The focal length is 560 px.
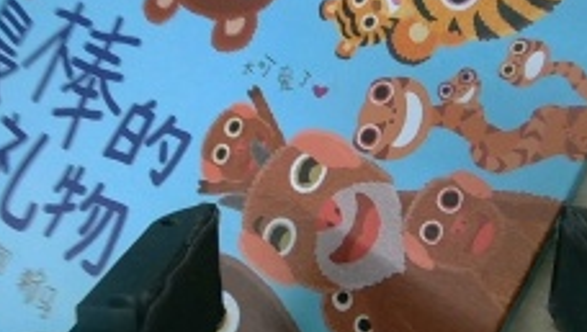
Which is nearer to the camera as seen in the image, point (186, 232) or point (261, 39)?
point (186, 232)

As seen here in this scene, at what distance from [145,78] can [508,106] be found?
0.099 m

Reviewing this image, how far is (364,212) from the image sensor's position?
124mm

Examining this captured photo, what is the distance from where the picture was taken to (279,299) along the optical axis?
12.7 centimetres

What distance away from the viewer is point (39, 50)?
0.611 feet

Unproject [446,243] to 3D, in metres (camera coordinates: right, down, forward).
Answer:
(0.032, 0.016, 0.114)

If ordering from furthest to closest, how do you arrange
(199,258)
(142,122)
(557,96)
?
1. (142,122)
2. (557,96)
3. (199,258)

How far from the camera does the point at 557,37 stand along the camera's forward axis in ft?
0.380

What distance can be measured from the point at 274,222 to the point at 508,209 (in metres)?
0.053

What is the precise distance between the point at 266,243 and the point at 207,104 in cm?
4.2

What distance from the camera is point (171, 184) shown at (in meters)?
0.149

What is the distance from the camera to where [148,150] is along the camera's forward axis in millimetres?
156

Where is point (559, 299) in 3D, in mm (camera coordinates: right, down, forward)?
(46, 23, 92)

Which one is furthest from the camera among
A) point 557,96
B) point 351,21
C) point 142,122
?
point 142,122

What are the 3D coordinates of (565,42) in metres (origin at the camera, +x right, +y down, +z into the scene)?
(0.057, -0.026, 0.115)

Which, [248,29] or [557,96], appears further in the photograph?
[248,29]

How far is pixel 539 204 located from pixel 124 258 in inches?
3.07

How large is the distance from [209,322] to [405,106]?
0.065m

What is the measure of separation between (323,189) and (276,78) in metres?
0.032

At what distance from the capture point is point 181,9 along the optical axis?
16.4 centimetres

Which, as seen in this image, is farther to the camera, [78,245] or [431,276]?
[78,245]

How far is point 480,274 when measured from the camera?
0.109 meters

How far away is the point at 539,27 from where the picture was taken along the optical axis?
118 millimetres
